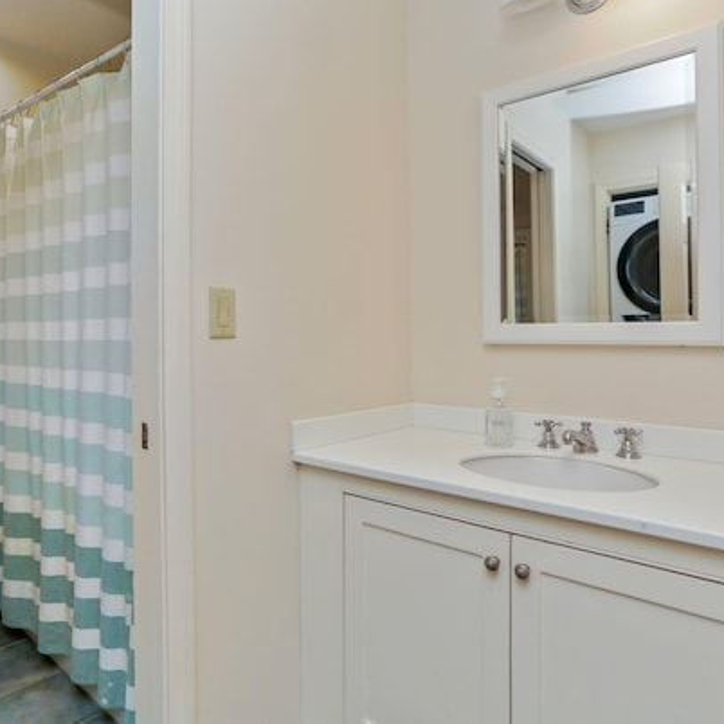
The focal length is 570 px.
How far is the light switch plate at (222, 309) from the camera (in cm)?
123.7
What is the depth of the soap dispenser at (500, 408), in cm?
151.6
